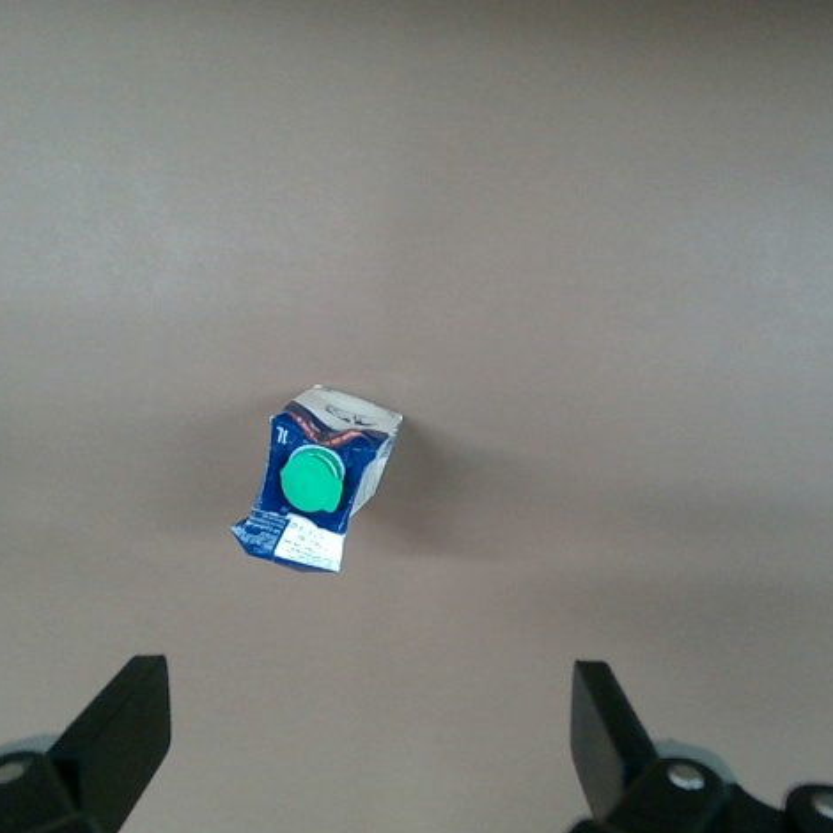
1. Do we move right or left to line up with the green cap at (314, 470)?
left
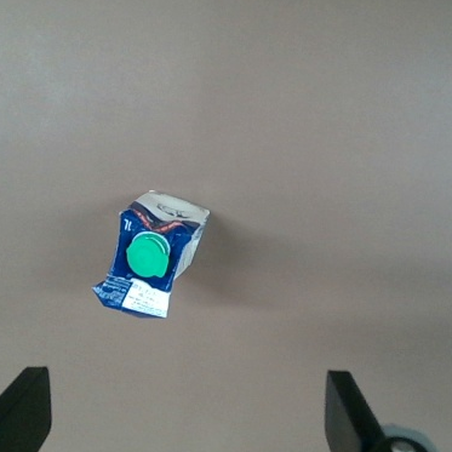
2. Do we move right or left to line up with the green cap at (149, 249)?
left
